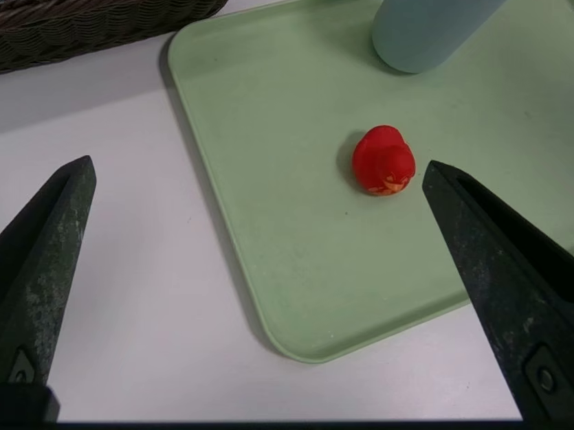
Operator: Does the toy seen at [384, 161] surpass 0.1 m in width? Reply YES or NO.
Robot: NO.
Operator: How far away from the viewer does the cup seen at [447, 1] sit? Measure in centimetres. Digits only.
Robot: 28.0
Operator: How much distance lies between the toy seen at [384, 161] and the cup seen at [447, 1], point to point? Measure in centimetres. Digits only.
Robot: 10.8
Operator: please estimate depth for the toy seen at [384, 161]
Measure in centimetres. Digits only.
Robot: 29.9
